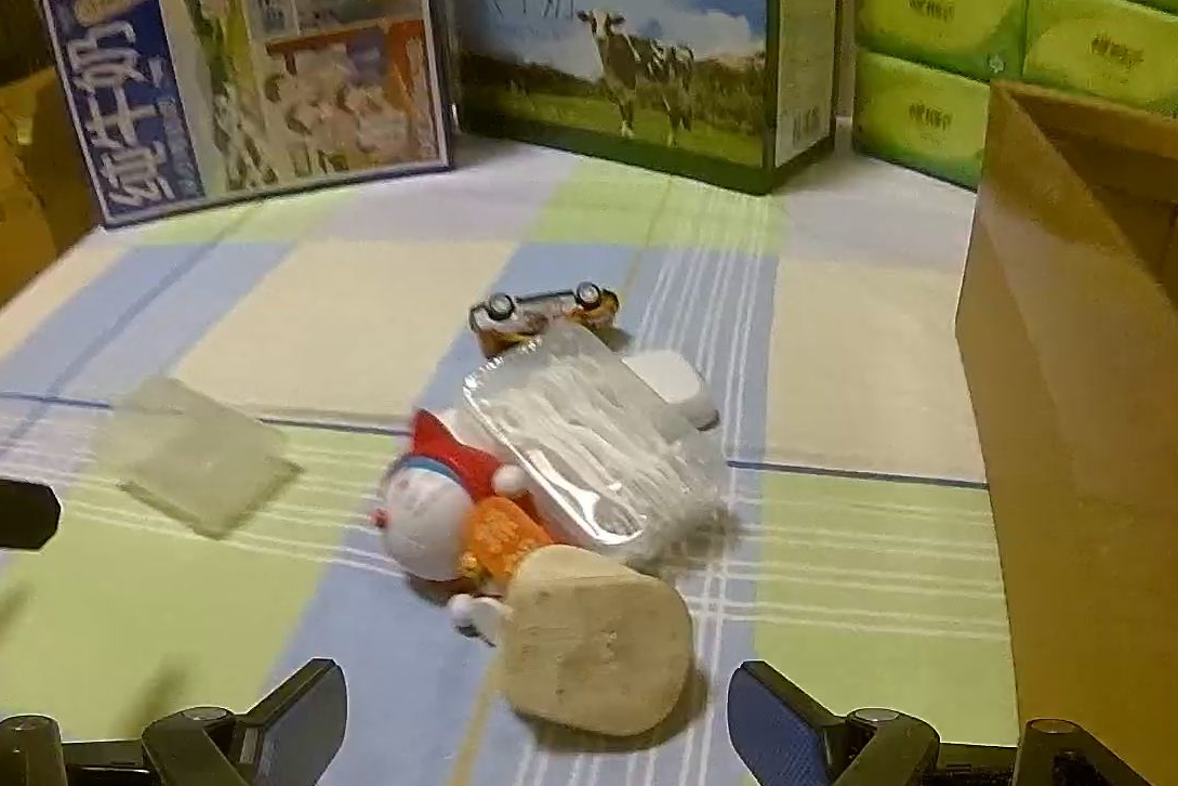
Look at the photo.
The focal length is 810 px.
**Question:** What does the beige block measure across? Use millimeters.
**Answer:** The real width of the beige block is roughly 53 mm.

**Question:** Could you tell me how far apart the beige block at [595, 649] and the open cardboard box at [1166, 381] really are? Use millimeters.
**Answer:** Measured point to point, the beige block and the open cardboard box are 150 mm apart.

